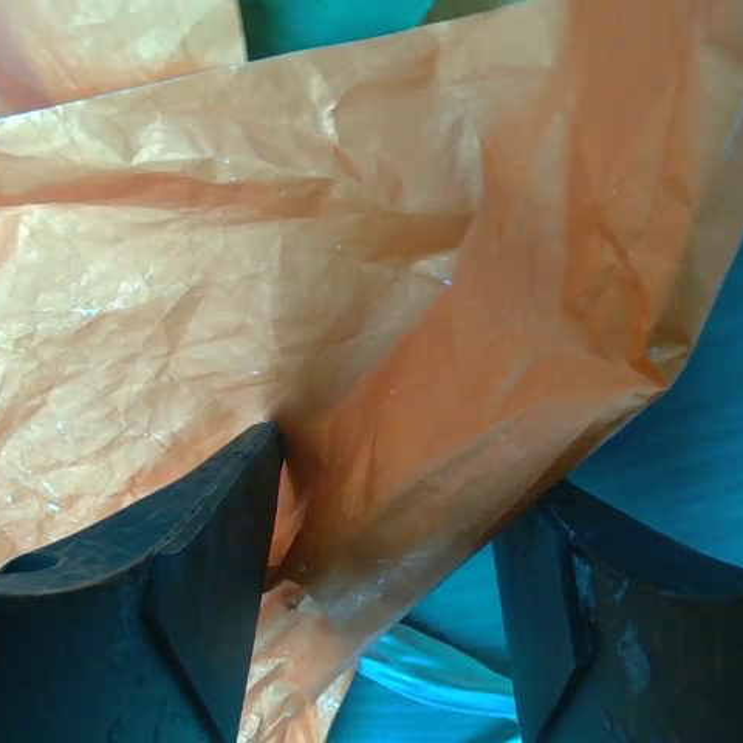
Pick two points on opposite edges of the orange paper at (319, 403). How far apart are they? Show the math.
Real span ≈ 12.1 cm
Opposite edges: (245, 65), (370, 636)
Span in pixels = √((370 - 245)² + (636 - 65)²) = 585 px
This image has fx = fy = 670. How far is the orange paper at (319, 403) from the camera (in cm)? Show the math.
Depth = focal length · real span / span in pixels = 670 · 12.1 / 585 = 13.9 cm
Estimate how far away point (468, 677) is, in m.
0.166
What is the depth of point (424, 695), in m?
0.170
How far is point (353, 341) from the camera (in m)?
0.145
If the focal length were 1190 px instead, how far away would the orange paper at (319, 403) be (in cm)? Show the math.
Depth = focal length · real span / span in pixels = 1190 · 12.1 / 585 = 24.6 cm
